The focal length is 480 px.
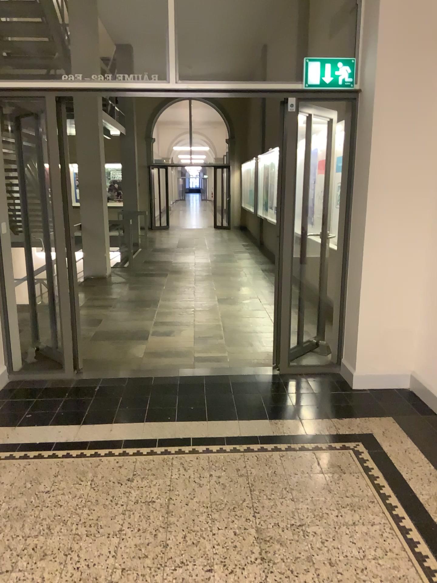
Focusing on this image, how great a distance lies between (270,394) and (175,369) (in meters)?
0.89

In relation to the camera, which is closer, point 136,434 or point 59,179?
point 136,434

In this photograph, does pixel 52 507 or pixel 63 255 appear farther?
pixel 63 255

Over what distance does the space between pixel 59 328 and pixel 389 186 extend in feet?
8.98

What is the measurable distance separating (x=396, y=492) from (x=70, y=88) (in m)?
3.21

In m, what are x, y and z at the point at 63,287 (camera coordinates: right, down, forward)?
(-1.20, 0.01, 3.76)

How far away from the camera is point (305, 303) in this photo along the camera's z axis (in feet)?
14.2

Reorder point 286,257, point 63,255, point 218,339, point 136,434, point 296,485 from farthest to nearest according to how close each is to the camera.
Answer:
point 218,339 > point 286,257 > point 63,255 > point 136,434 > point 296,485

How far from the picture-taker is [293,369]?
3947 mm

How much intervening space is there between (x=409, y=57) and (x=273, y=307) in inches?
83.4

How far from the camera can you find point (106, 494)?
7.78ft

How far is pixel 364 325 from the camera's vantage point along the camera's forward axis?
3537 mm

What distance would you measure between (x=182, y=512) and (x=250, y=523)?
322 millimetres

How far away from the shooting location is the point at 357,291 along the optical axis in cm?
347

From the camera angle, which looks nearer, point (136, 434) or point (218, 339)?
point (136, 434)

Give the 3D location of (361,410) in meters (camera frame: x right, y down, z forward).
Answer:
(0.98, 0.85, 3.28)

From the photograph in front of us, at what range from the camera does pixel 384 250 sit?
11.3ft

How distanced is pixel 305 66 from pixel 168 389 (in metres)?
2.57

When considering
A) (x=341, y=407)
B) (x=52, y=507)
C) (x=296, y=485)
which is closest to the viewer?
(x=52, y=507)

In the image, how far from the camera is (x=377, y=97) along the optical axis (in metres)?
3.22

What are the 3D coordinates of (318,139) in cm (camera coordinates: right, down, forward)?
(89, -129, 425)

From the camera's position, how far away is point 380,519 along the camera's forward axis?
2.19 metres

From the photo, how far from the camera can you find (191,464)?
2.63m
